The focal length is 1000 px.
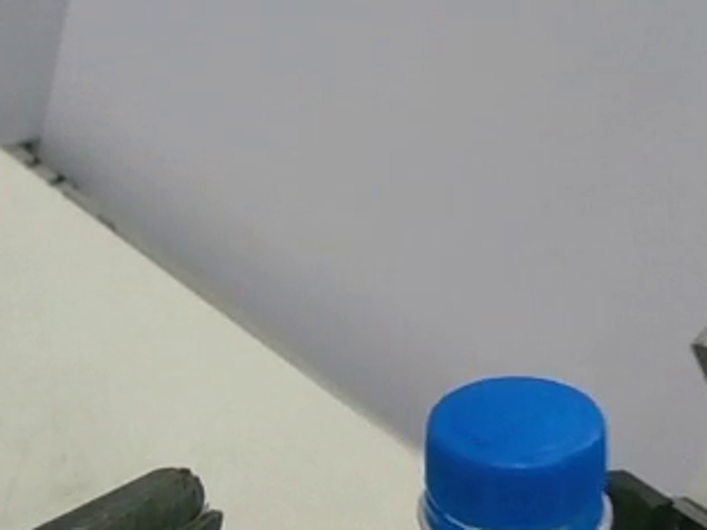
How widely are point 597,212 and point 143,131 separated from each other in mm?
425

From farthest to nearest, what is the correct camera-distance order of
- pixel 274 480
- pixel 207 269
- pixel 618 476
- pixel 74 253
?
pixel 207 269 → pixel 74 253 → pixel 274 480 → pixel 618 476

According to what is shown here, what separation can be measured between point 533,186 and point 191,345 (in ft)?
0.978

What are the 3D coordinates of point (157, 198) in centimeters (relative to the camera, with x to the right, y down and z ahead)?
(-17.1, -5.7, 95.4)

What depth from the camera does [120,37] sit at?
3.016 ft

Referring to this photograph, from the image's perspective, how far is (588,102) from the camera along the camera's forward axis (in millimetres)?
706

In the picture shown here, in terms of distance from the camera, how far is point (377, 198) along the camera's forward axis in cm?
82.5

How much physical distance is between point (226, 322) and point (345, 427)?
0.140 meters

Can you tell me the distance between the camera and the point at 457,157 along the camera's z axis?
77.5 cm

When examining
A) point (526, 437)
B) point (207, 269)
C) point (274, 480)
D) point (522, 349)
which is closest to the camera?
point (526, 437)

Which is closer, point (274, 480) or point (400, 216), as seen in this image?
point (274, 480)

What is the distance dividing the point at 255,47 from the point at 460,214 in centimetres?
21.5

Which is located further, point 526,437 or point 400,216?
point 400,216

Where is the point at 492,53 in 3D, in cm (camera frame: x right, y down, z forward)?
(10.3, -15.2, 73.6)

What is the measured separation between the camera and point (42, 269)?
836 mm

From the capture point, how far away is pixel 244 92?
0.865m

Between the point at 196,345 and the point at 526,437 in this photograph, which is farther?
the point at 196,345

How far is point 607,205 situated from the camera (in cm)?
72.0

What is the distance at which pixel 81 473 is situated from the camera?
0.687 m

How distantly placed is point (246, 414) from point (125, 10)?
0.365 metres

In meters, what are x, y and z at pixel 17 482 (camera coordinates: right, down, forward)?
(-0.209, 0.139, 0.660)

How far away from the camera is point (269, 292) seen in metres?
0.916

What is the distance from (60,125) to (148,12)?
16.1 cm
